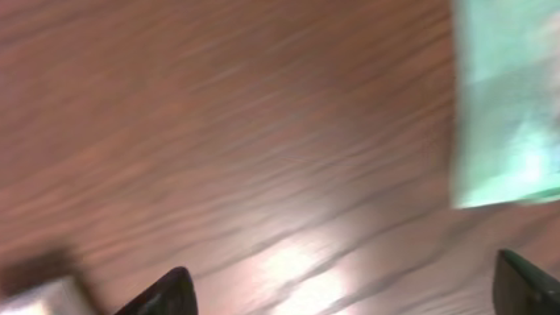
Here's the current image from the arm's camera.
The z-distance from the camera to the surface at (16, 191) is 24 cm.
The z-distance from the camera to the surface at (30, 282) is 26 cm.
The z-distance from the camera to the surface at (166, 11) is 20 cm.
